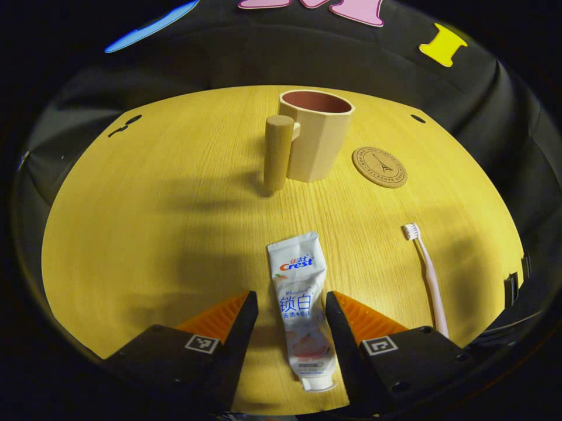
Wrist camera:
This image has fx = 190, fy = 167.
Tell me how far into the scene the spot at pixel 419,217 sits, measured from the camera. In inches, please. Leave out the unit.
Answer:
7.7
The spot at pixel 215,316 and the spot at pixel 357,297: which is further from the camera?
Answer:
spot at pixel 357,297
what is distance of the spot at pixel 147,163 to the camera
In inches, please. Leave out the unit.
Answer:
9.3
